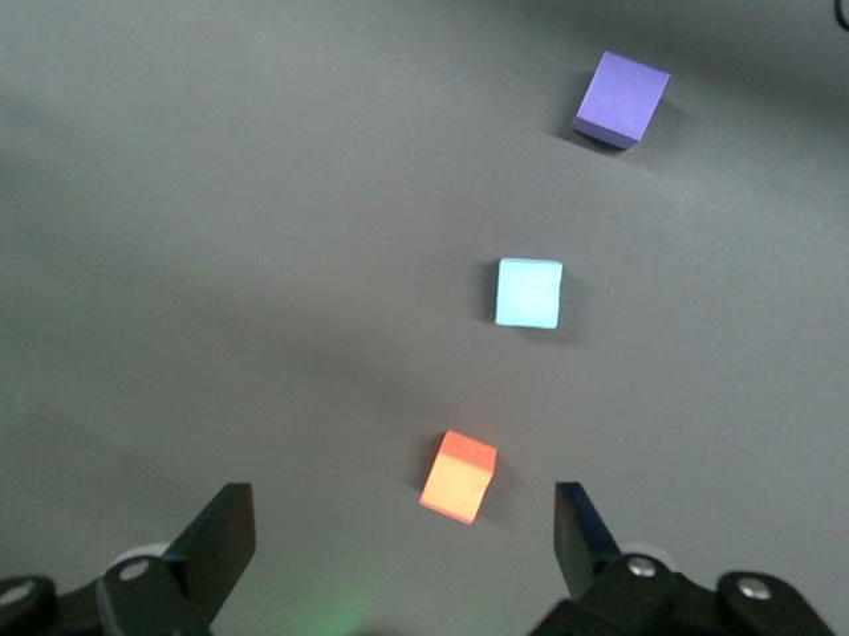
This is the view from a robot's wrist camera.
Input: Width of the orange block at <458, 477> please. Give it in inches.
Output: Approximately 2.5 in
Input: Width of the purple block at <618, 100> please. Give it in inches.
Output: Approximately 2.5 in
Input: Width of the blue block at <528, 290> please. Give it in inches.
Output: Approximately 2.4 in
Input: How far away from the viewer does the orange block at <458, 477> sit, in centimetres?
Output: Approximately 54.2 cm
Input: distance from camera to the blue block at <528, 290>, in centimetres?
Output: Approximately 50.2 cm
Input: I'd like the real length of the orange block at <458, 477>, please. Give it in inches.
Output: Approximately 3.4 in
